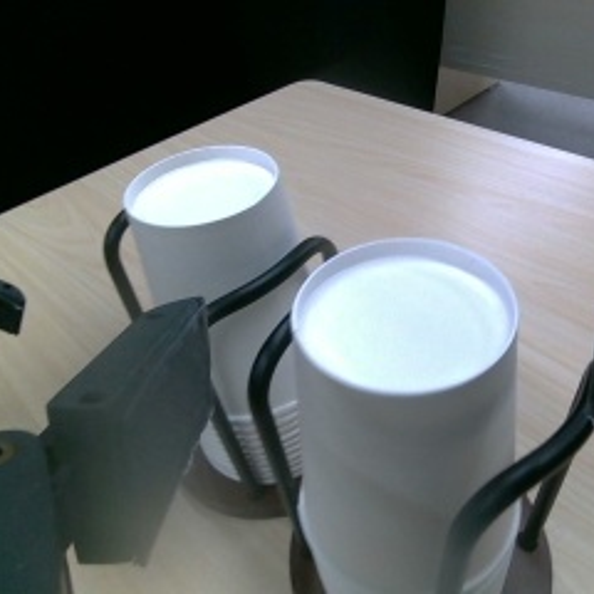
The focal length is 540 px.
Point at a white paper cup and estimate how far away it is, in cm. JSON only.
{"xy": [407, 303], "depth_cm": 14.1}
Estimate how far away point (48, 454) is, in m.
0.062
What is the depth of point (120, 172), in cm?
53.4
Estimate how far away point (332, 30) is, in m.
1.168
